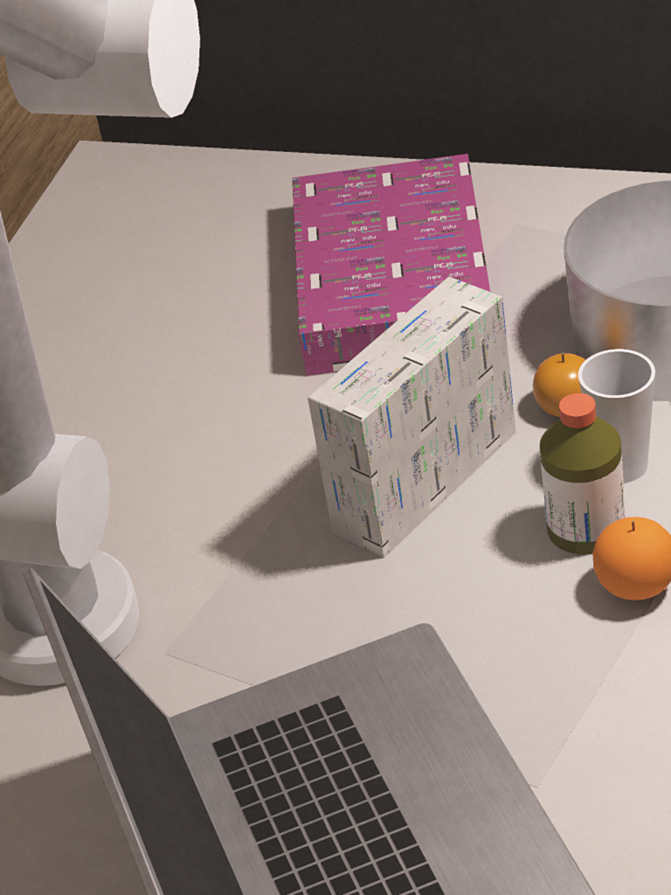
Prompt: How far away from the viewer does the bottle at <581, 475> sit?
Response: 1.72 m.

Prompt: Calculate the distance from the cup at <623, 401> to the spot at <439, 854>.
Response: 0.45 m.

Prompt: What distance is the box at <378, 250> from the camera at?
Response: 2.07 m.

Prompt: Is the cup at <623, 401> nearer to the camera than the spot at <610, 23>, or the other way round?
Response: The cup at <623, 401>.

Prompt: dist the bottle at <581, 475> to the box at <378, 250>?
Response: 0.45 m.

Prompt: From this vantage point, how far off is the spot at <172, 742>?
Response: 1.64 m.

